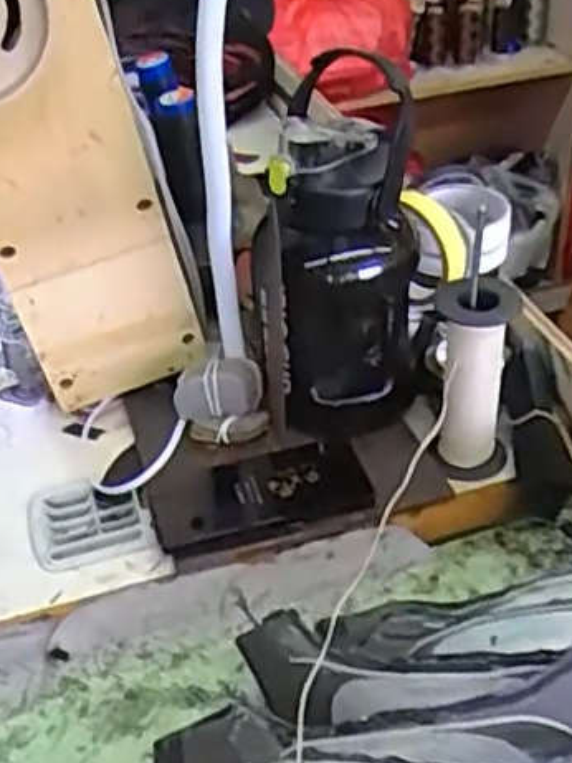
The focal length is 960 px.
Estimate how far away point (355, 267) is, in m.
0.66
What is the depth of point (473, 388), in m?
0.66
